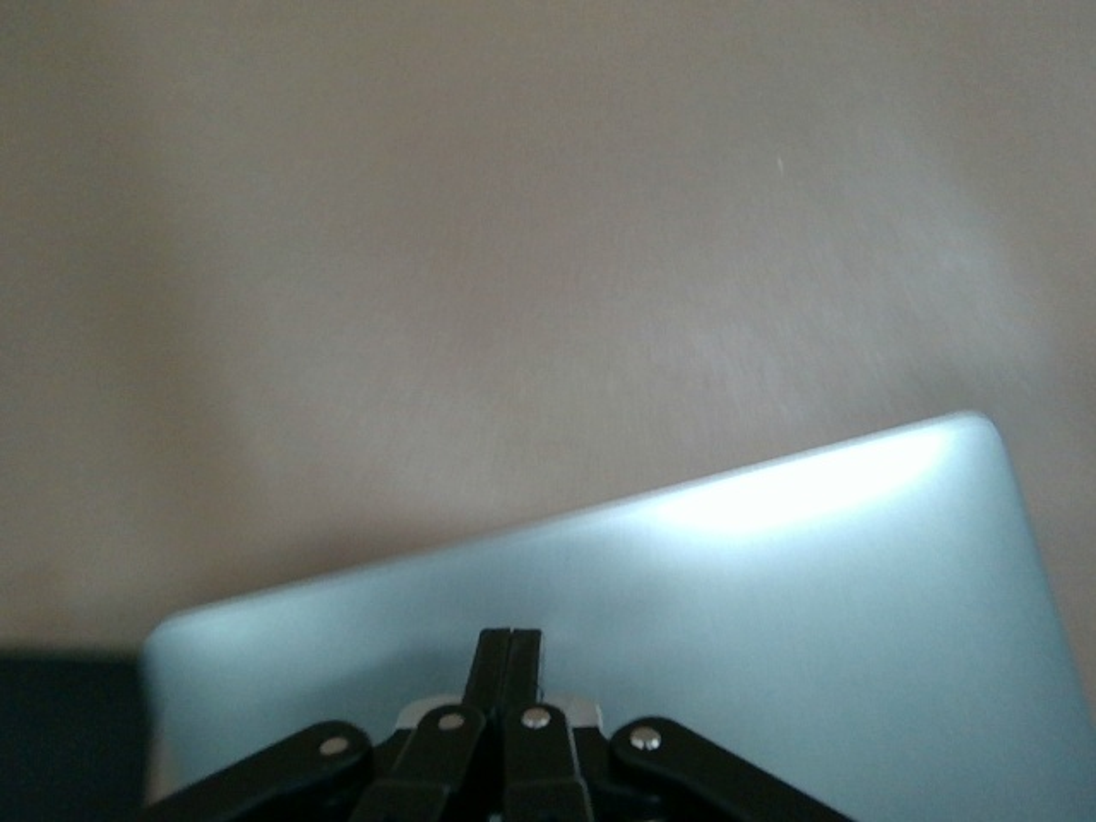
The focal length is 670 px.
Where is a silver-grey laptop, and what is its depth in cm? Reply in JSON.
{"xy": [834, 608], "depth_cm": 22.7}
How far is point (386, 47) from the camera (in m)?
0.253
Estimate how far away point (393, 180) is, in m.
0.249
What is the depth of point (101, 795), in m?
0.235
